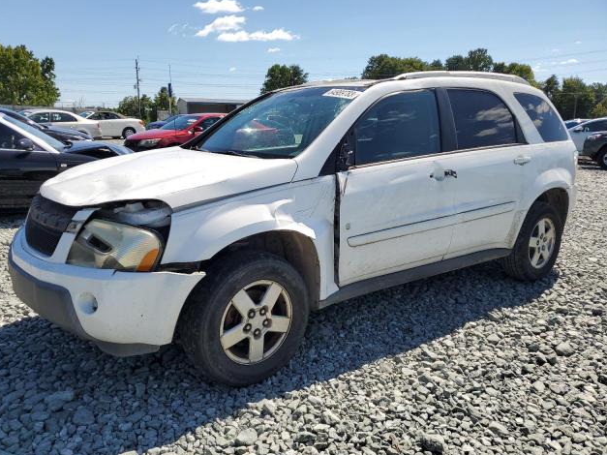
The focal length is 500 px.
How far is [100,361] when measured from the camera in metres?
3.12

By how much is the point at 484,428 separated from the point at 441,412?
0.22 meters

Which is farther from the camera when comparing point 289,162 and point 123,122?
point 123,122

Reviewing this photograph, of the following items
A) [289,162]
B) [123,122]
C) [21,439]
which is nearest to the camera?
[21,439]

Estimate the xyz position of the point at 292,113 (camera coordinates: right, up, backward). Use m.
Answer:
(-0.08, 0.82, -3.60)

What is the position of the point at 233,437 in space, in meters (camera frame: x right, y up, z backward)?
(-0.35, -1.04, -2.48)

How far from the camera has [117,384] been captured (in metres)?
2.87

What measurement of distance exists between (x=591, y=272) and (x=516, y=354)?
2.19 meters

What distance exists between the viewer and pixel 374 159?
10.8ft

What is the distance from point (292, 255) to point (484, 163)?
1763 millimetres

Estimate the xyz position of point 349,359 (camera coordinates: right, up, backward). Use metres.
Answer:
(0.29, -0.86, -3.23)

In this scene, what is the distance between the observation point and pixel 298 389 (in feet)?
9.47

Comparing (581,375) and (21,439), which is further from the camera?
(581,375)

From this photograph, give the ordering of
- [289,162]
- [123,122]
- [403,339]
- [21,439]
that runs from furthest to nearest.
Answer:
1. [123,122]
2. [403,339]
3. [289,162]
4. [21,439]

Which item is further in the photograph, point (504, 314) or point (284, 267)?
point (504, 314)

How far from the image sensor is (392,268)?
3449mm

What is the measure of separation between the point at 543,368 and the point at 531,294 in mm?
1310

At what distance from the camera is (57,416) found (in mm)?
2567

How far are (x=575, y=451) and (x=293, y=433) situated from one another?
4.51 ft

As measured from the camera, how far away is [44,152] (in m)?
6.69

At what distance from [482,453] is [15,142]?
6705mm

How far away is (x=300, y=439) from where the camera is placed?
245cm

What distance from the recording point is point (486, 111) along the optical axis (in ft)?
13.3
